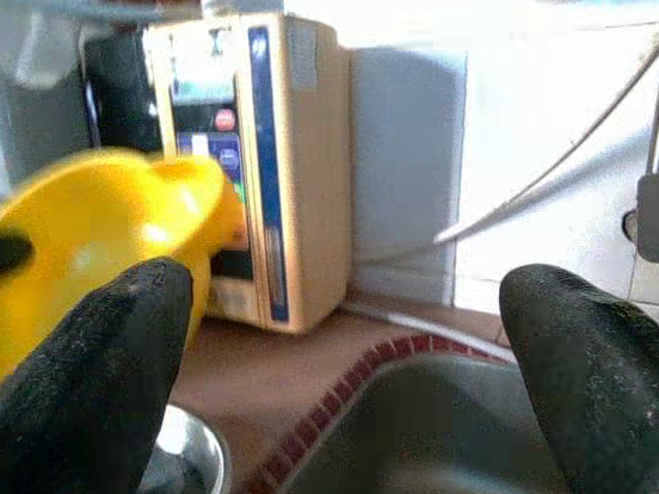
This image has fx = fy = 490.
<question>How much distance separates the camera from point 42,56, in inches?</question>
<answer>17.5</answer>
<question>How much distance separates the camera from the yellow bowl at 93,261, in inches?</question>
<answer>9.4</answer>
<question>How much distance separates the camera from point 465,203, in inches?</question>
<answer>19.8</answer>
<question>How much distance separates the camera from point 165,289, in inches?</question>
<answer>3.3</answer>
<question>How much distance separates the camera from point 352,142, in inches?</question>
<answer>21.2</answer>
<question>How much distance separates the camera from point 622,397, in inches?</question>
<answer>2.5</answer>
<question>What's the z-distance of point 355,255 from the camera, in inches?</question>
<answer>22.5</answer>
